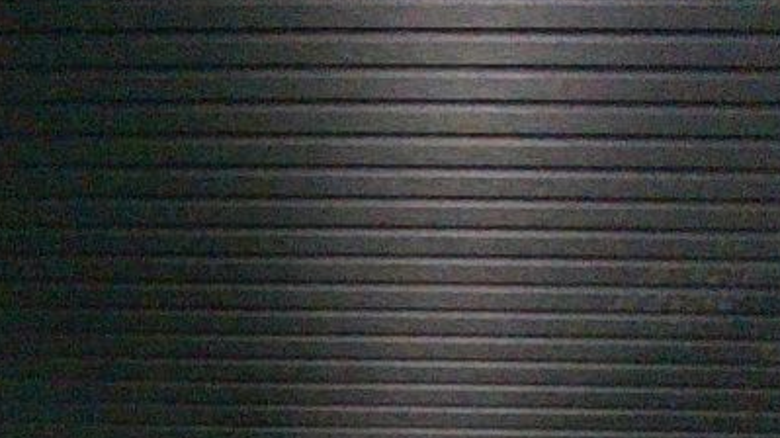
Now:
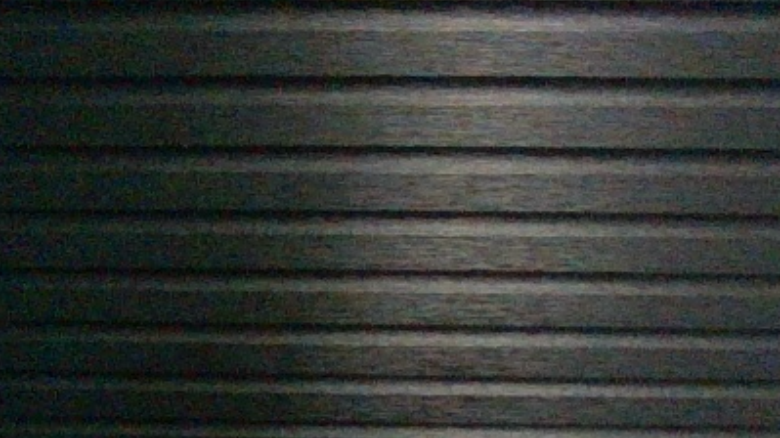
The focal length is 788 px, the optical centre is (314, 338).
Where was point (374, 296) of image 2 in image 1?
[350, 154]
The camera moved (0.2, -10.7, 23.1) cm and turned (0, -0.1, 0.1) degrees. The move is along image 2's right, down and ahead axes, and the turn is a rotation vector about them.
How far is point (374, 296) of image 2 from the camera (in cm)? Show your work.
Same point in image 1: (350, 154)
Lens distortion: small
Corrected for the turn = (350, 154) rotated by (0, 0.1, -0.1) degrees = (351, 154)
Disparity in y = 154 - 296 = -142 px
Pixels from centre = 154 - 338 = -184 px
Depth = (focal length · move down - pixels from centre · move ahead) / disparity = (788 · (-10.7) - (-184) · 23.1) / (-142) = (-8431.6 - (-4250.4)) / (-142) = -4181.2 / (-142) = 29.4 cm
